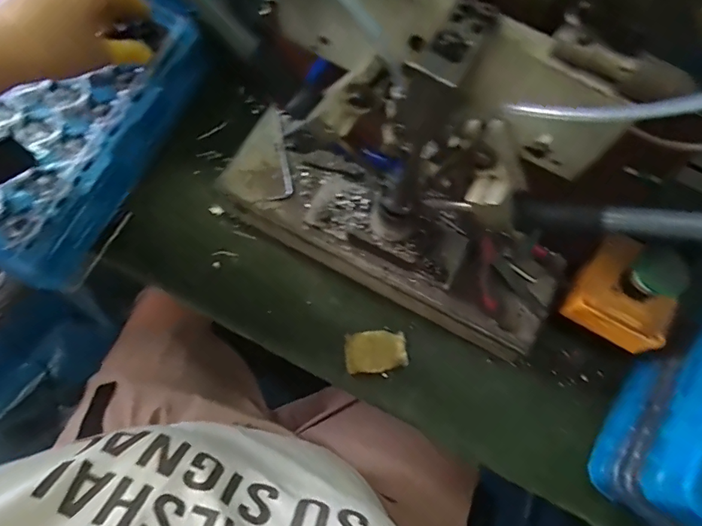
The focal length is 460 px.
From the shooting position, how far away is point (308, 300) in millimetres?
411

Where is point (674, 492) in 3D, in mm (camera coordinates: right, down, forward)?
(204, 145, 287)

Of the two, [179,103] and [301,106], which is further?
[179,103]

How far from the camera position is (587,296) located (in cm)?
36.2

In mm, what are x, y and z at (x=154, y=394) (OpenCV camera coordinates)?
(-235, 158, 554)

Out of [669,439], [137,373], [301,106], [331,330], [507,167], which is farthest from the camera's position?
[137,373]

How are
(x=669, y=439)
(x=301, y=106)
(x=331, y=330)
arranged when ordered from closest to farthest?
(x=301, y=106), (x=669, y=439), (x=331, y=330)

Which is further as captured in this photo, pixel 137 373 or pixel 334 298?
pixel 137 373

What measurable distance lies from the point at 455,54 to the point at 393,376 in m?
0.279

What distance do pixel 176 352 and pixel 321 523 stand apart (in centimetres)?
39.8

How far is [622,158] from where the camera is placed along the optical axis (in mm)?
300

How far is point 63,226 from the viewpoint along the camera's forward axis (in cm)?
37.2

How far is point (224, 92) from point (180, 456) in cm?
33.5

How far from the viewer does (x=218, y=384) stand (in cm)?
62.0

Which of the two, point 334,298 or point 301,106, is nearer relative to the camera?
point 301,106

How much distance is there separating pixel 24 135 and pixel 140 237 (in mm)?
123

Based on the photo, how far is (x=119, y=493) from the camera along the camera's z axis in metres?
0.257

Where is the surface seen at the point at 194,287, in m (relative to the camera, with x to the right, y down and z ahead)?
(-0.144, 0.023, 0.423)

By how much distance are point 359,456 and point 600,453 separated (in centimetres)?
25.6

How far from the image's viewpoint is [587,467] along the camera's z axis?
0.379m

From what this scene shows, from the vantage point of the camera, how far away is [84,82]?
0.405 metres

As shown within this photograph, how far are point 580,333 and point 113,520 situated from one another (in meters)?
0.379

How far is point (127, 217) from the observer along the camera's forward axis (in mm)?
429
